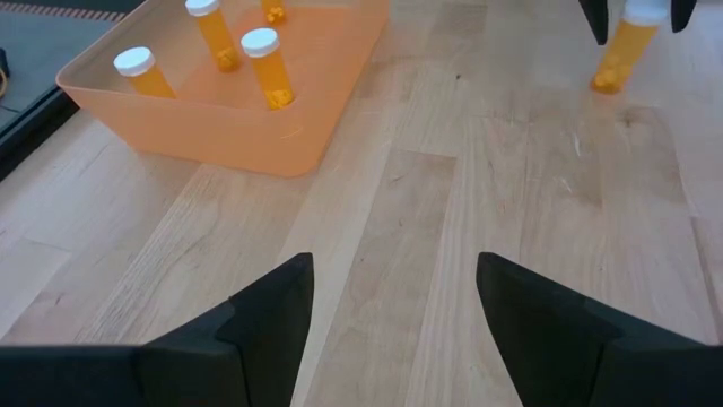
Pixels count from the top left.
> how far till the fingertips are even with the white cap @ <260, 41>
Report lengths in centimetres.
18.3 centimetres
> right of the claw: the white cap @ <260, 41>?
no
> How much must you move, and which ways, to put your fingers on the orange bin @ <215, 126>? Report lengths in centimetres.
left 10.4 centimetres, up 2.5 centimetres and forward 13.5 centimetres
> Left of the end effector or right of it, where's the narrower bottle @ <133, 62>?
left
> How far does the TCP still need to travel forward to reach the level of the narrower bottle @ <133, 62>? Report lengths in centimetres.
17.8 centimetres
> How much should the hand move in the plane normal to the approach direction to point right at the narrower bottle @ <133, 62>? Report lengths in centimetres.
left 17.4 centimetres and up 6.4 centimetres
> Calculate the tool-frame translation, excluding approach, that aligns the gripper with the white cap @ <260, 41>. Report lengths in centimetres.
left 8.4 centimetres and up 7.7 centimetres
